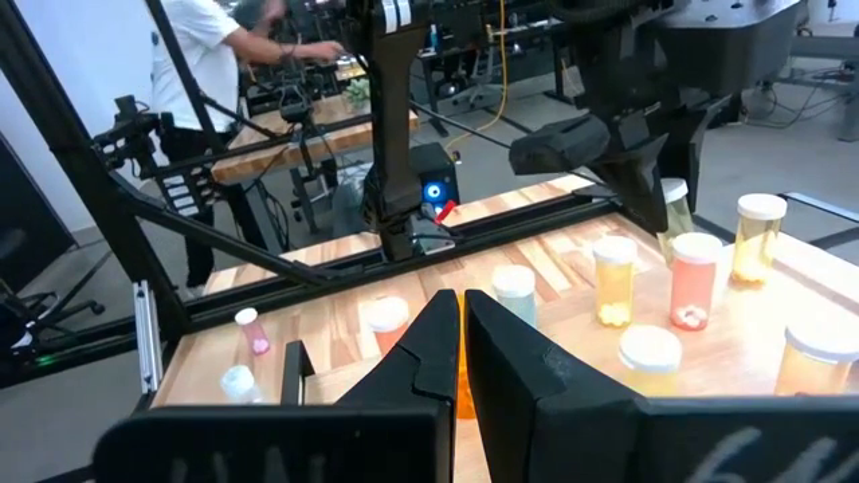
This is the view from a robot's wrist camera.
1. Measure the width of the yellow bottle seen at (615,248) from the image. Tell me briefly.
2.2 centimetres
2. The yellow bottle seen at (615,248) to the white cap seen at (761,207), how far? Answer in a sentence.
My estimate is 10.7 centimetres.
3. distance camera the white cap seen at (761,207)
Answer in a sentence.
The white cap seen at (761,207) sits about 29.0 centimetres away.
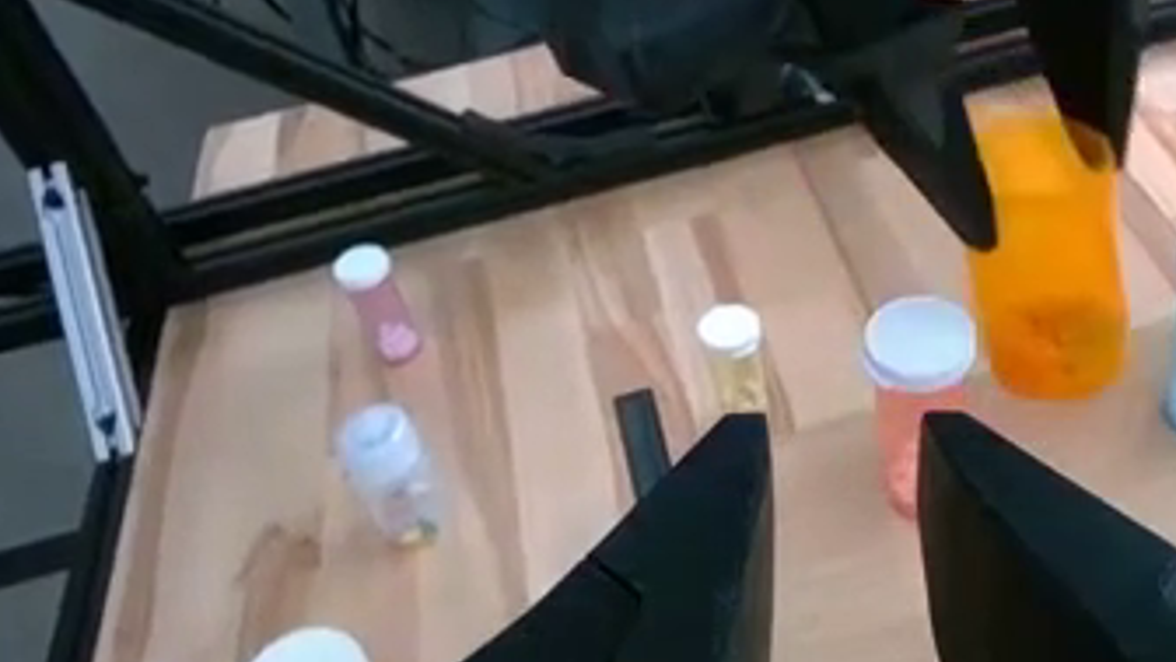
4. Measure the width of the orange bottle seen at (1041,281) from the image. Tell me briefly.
3.6 centimetres
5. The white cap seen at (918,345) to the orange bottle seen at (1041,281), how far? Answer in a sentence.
My estimate is 4.0 centimetres.
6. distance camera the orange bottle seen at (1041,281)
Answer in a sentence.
The orange bottle seen at (1041,281) sits about 28.7 centimetres away.
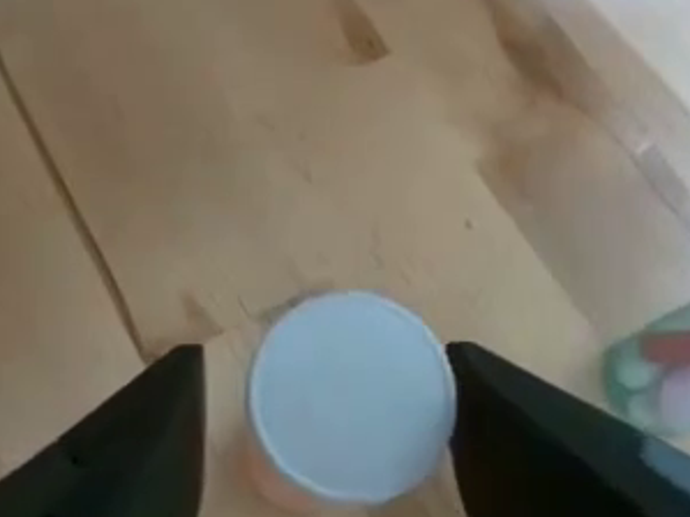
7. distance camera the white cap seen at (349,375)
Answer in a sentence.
The white cap seen at (349,375) sits about 9.4 centimetres away.
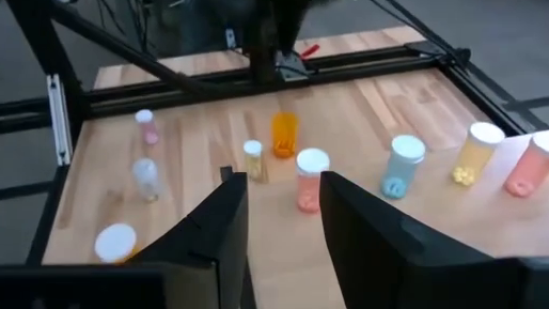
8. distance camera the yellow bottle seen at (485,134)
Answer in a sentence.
The yellow bottle seen at (485,134) sits about 29.3 centimetres away.
